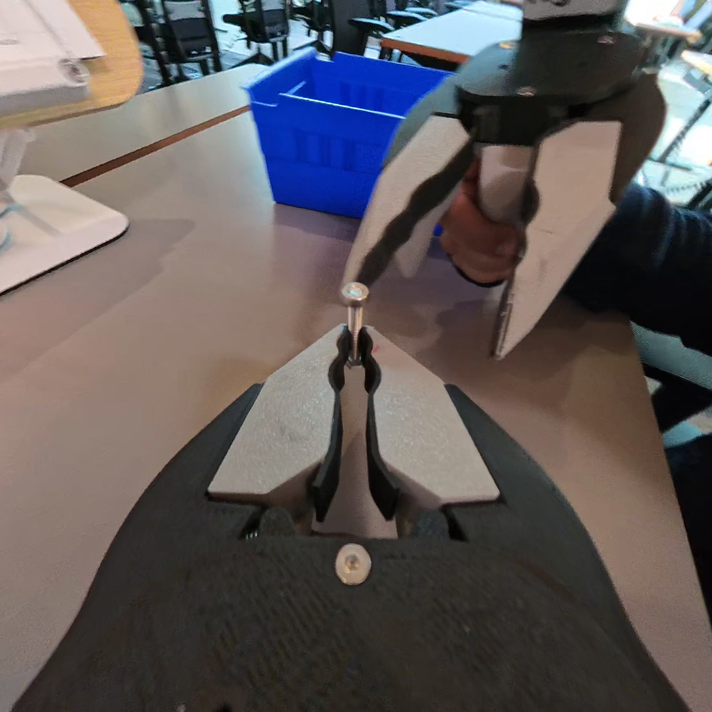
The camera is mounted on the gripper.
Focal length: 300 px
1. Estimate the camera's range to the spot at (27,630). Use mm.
123 millimeters
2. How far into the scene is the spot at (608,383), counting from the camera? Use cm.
23.5 centimeters
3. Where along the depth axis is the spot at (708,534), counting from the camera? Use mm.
207 millimeters
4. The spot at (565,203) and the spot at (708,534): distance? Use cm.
26.6 centimeters
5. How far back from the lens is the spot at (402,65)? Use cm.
37.6 centimeters
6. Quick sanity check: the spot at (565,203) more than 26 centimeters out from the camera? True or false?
False
